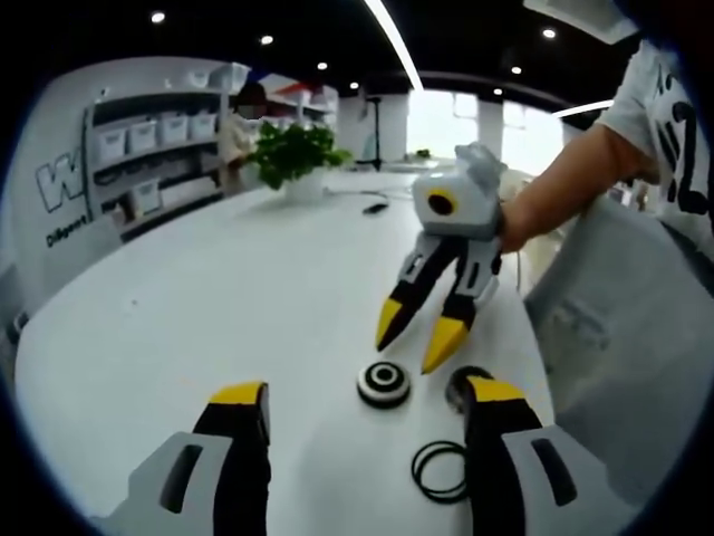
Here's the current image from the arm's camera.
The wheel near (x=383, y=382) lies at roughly 16.7 cm from the camera.
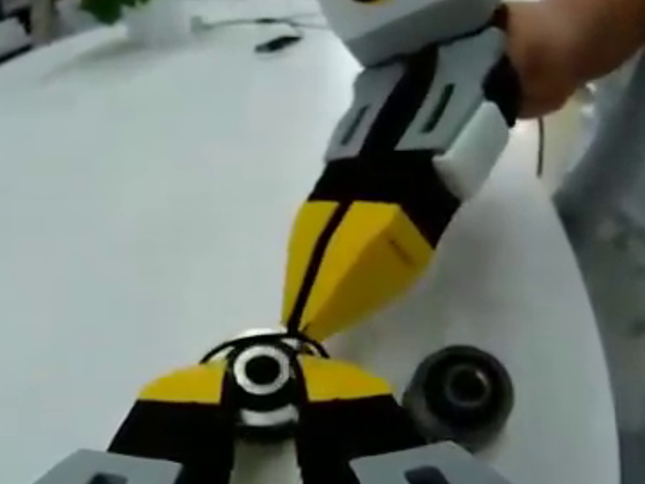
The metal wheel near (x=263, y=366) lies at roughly 12.8 cm from the camera.
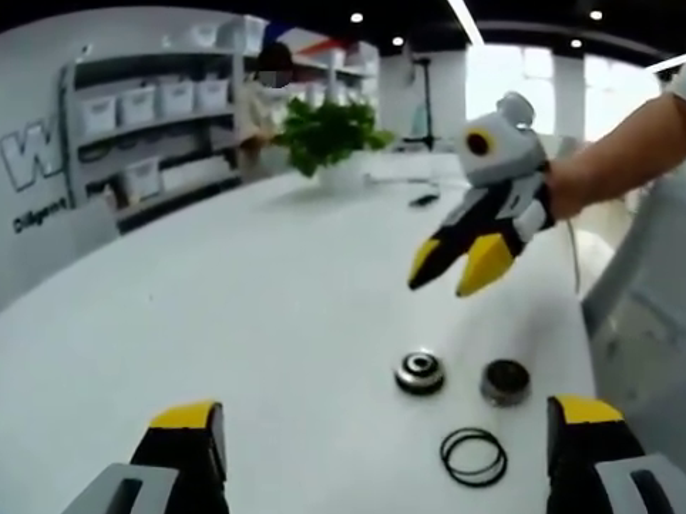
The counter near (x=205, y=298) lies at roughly 40.8 cm from the camera.
